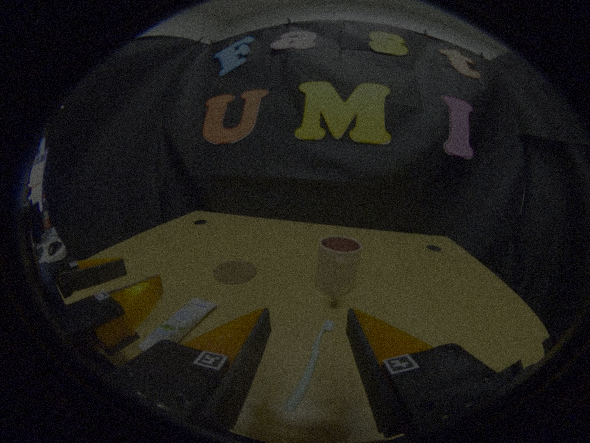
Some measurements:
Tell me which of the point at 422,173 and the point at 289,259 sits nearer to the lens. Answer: the point at 289,259
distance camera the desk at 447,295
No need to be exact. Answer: 26 cm
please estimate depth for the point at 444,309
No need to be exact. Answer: 23 cm
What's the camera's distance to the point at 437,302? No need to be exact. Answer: 25 cm
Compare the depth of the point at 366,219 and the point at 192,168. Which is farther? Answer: the point at 192,168
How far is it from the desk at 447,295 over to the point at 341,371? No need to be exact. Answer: 26 cm
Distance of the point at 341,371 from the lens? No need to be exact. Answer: 16 cm
